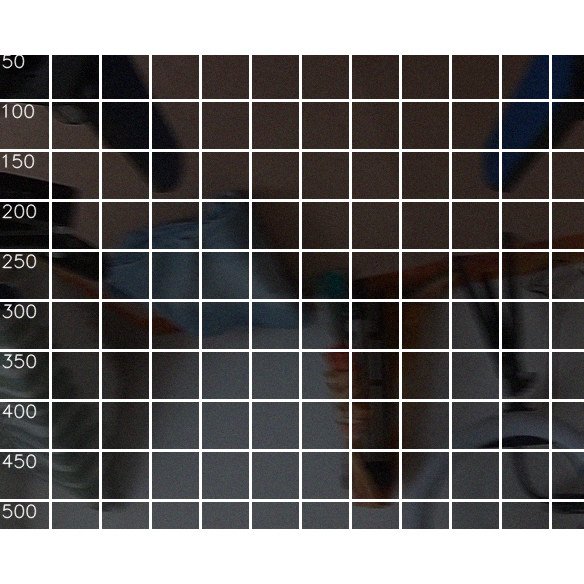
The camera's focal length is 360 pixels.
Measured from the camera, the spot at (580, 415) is 0.35 m away.
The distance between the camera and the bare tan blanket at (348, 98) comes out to 0.27 m.
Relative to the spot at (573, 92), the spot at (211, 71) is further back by 0.20 m.
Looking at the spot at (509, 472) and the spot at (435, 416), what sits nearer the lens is the spot at (509, 472).
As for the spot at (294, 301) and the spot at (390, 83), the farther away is the spot at (294, 301).
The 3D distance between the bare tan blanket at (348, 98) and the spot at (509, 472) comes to 0.49 m.
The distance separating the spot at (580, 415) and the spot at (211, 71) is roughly 0.60 m.
